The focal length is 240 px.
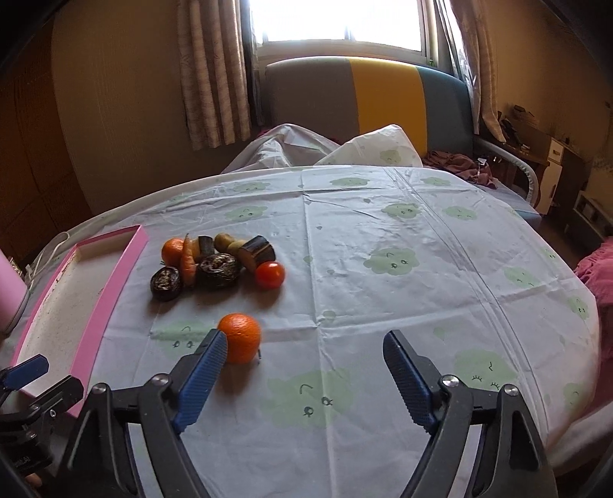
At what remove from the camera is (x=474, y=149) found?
978mm

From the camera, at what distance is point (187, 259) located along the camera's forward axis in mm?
235

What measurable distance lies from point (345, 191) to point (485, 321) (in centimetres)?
29.1

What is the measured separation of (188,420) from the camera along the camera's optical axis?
62 mm

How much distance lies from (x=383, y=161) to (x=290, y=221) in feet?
1.28

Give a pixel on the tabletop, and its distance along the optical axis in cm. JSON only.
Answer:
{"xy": [383, 238], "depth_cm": 27.9}

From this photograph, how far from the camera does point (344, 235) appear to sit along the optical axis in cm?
28.8

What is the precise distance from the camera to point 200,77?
692 mm

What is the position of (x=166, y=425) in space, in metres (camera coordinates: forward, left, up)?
(0.047, 0.039, -0.045)

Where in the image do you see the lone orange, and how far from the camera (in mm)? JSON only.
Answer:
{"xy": [240, 338], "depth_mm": 155}

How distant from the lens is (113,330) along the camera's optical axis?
0.639 ft

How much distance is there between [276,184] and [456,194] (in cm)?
34.3

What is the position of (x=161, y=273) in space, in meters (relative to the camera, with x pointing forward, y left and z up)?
(0.228, 0.159, -0.007)

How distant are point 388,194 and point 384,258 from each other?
16.3 cm

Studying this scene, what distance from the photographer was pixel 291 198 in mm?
370

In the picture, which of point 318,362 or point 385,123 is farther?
point 385,123

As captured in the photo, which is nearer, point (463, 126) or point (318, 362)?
point (318, 362)

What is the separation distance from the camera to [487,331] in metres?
0.17
